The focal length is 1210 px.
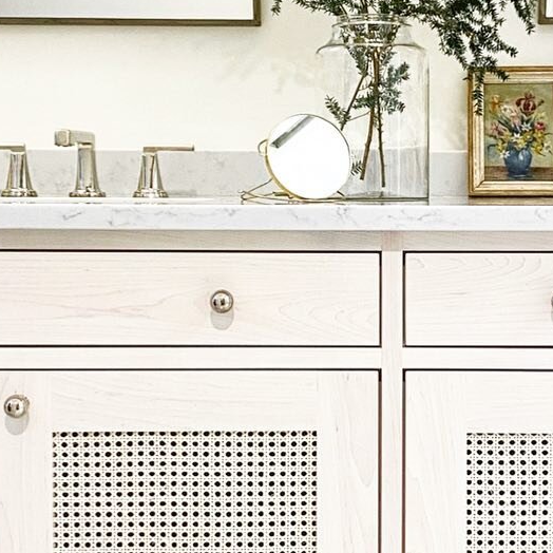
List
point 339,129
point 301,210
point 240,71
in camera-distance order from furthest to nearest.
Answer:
point 240,71
point 339,129
point 301,210

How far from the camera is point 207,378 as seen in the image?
152cm

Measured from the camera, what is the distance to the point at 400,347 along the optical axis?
4.91ft

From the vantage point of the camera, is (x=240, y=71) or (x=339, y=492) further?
(x=240, y=71)

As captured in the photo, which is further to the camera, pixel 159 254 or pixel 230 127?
pixel 230 127

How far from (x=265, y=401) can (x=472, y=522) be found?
0.30 meters

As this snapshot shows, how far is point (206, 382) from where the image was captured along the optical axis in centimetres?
152

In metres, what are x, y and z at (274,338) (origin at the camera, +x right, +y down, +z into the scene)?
(0.00, 0.08, 1.51)

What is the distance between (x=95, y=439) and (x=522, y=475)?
21.2 inches

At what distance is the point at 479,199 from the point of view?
2.00m

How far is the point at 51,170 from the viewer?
2109 mm

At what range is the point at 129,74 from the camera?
83.2 inches

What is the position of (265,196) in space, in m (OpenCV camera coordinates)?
(-0.02, -0.12, 1.79)

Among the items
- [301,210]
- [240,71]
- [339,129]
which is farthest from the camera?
[240,71]

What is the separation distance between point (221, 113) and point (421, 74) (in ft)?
1.29

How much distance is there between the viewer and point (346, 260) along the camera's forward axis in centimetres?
150

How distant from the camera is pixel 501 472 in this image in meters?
1.49

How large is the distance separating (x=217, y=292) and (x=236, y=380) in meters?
0.11

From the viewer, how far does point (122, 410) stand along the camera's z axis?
5.01 feet

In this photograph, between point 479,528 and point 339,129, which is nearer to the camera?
point 479,528

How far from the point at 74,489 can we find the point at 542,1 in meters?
1.12

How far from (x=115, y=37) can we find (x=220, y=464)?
89cm

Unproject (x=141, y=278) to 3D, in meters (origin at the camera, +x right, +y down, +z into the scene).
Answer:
(-0.17, 0.00, 1.52)
